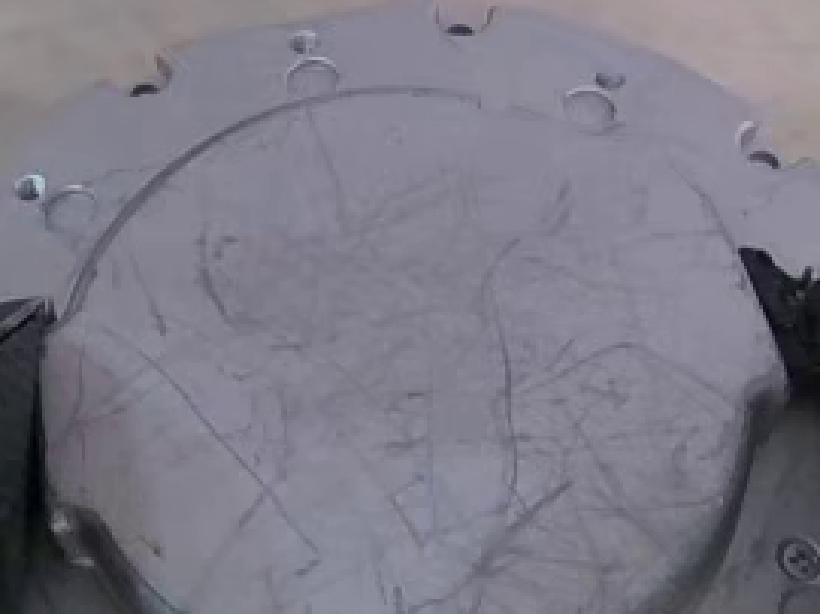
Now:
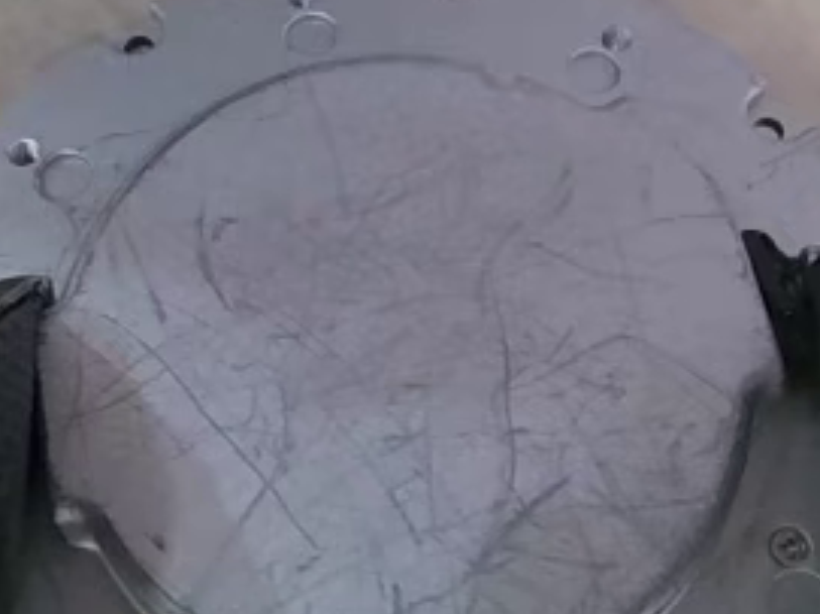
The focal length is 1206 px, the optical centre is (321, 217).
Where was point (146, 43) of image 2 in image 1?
moved
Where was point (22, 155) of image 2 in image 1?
moved
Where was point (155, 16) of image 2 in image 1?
moved
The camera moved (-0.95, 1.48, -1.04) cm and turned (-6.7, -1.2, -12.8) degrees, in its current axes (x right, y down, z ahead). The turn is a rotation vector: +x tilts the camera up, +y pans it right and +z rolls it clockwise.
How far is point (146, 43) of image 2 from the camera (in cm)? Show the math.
Match in image 1: it moved, so can't triangulate
Estimated depth ~ 12.0 cm
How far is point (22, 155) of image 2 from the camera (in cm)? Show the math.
Match in image 1: it moved, so can't triangulate
Estimated depth ~ 11.4 cm
